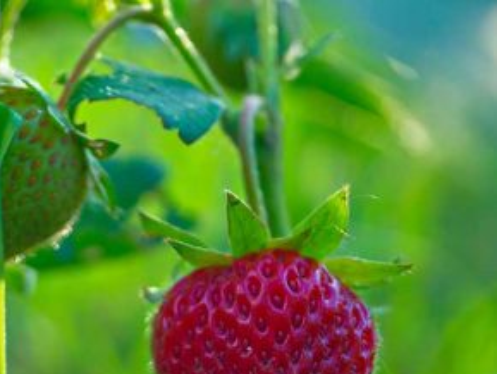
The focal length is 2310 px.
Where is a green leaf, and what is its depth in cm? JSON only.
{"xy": [153, 97], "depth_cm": 31.0}
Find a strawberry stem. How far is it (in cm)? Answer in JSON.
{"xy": [251, 154], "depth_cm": 31.7}
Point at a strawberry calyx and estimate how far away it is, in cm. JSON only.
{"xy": [301, 242], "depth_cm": 31.0}
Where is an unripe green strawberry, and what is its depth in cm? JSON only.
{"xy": [23, 185], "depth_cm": 30.5}
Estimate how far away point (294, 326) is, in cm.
30.3
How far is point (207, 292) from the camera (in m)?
0.307
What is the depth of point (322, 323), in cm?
30.4
